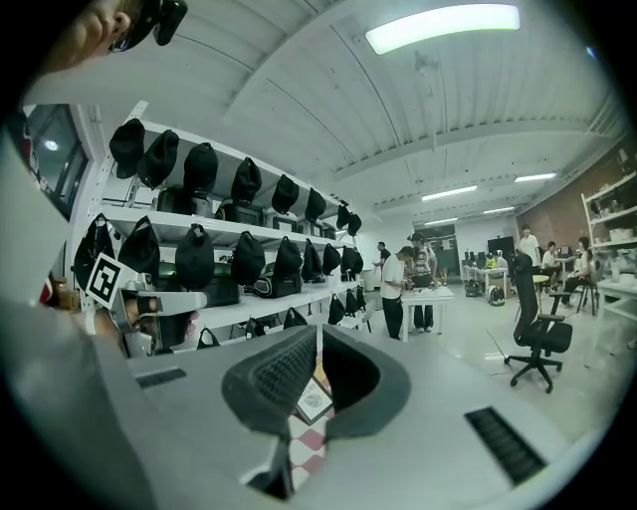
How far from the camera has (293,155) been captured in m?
2.020

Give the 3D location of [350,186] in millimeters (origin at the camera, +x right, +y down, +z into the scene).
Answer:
(718, -1385, 3009)

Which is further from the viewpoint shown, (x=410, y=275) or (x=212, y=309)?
(x=410, y=275)

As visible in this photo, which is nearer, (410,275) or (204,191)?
(204,191)

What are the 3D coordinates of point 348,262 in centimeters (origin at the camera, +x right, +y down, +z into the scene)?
(28.8, 9.8, 134.2)

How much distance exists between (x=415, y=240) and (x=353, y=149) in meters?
1.687

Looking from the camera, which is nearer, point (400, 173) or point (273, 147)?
point (273, 147)

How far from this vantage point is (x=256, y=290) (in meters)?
1.032

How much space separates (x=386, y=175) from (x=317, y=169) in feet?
4.447

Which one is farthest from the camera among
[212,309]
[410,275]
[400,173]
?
[400,173]

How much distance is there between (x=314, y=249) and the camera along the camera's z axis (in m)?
1.010

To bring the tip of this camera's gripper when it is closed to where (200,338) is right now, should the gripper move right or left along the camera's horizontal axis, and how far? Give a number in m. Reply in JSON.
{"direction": "left", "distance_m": 0.442}

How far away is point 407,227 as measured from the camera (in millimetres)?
3917

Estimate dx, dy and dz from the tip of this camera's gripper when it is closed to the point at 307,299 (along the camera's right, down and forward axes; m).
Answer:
(-0.060, 0.263, 0.861)

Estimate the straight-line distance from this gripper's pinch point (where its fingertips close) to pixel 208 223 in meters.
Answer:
0.666

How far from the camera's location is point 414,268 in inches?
84.58

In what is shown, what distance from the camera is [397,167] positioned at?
7.550ft

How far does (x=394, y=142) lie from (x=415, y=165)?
0.758m

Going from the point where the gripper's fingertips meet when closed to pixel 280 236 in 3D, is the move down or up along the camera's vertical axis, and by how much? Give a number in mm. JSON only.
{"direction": "up", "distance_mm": 141}

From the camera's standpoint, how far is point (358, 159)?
7.166 ft

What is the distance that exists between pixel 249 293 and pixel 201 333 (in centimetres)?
66.0

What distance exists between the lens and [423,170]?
7.506 ft

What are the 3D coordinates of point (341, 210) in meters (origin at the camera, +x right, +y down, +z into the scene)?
(0.239, -0.397, 1.411)

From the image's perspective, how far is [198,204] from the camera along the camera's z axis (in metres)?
0.641

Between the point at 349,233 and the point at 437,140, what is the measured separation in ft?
6.008

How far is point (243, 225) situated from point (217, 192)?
0.595 meters

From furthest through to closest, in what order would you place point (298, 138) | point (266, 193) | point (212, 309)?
point (298, 138)
point (266, 193)
point (212, 309)
